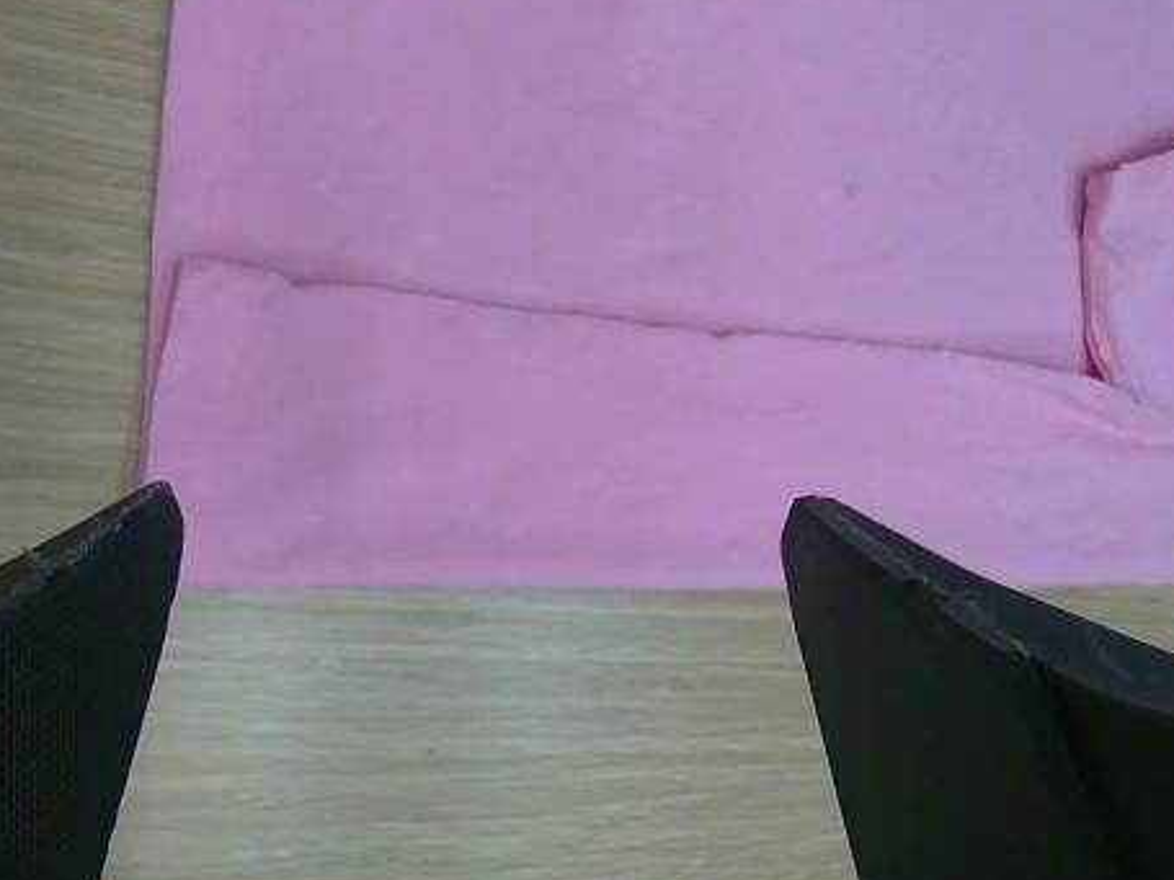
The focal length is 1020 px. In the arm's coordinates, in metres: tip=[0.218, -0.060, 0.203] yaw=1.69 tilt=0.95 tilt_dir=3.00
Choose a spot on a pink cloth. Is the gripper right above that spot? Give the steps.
Pink cloth: at (646, 120)
Where the gripper would land: (293, 457)
Error right in the image ≈ 0.128 m
Error up in the image ≈ 0.123 m
Image right, in the arm's axes = (cos(yaw), sin(yaw)) = (cos(1.69), sin(1.69)) = (-0.119, 0.993)
Image up, in the arm's axes = (-sin(yaw), cos(yaw)) = (-0.993, -0.119)
Move = error right × image right + error up × image up = 0.128 × (-0.119, 0.993) + 0.123 × (-0.993, -0.119) = (-0.137, 0.112) m
Target = tip + move = (0.218, -0.060) + (-0.137, 0.112) = (0.081, 0.052) m
Length of the move = √((-0.137)² + 0.112²) = 0.177 m
Lined up (within 0.02 m)? 0.177 ≥ 0.02, so no
